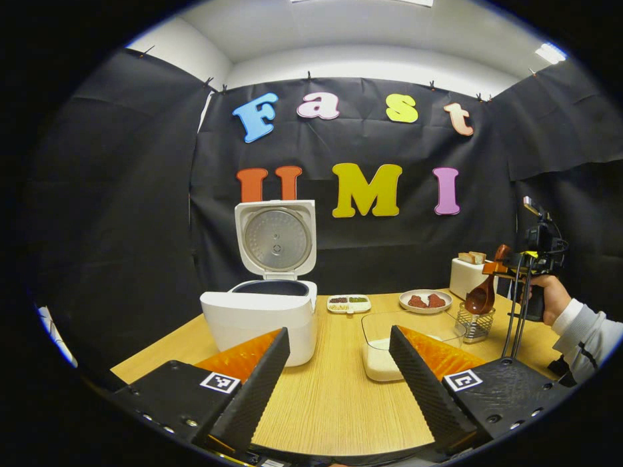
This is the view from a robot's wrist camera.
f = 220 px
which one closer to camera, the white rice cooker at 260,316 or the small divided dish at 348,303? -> Pretty sure it's the white rice cooker.
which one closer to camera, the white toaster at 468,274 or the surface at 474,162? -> Pretty sure it's the white toaster at 468,274.
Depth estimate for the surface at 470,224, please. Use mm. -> Approximately 840mm.
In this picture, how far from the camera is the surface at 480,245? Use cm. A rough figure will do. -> Close to 81cm.
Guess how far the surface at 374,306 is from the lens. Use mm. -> 666mm from the camera.
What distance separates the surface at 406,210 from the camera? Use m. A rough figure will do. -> Its depth is about 0.94m.
